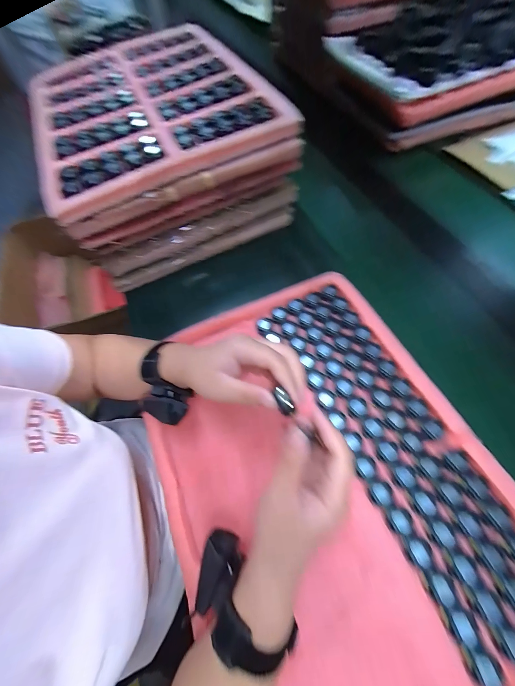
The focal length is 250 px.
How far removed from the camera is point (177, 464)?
0.327 metres

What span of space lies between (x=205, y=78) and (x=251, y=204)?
0.249m

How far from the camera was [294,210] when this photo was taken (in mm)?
506

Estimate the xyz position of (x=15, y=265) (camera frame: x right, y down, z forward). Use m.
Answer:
(-0.740, -0.238, 0.760)

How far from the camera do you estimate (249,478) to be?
1.074ft

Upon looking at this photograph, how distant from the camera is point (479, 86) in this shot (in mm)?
586

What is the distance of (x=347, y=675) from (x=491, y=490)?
235 millimetres

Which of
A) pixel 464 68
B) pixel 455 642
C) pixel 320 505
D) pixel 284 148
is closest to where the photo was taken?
pixel 320 505

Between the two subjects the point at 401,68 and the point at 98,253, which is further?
the point at 401,68

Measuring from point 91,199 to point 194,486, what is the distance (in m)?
0.407

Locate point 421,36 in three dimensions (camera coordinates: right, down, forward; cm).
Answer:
(39.5, -73.9, 59.8)

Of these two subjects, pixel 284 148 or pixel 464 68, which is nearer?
pixel 284 148

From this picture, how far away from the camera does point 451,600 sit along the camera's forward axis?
0.246m

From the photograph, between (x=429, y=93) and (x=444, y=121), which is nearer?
(x=429, y=93)

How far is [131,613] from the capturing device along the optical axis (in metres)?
0.231

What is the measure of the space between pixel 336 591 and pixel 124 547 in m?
0.224

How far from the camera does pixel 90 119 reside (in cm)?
43.7

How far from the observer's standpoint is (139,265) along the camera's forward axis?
457 mm

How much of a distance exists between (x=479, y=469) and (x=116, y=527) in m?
0.401

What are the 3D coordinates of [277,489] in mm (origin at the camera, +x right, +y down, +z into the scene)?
(15, 114, 193)

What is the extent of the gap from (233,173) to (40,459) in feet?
1.380

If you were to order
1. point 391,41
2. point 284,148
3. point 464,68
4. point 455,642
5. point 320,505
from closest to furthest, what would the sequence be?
point 320,505
point 455,642
point 284,148
point 464,68
point 391,41

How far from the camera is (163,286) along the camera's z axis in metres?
0.542
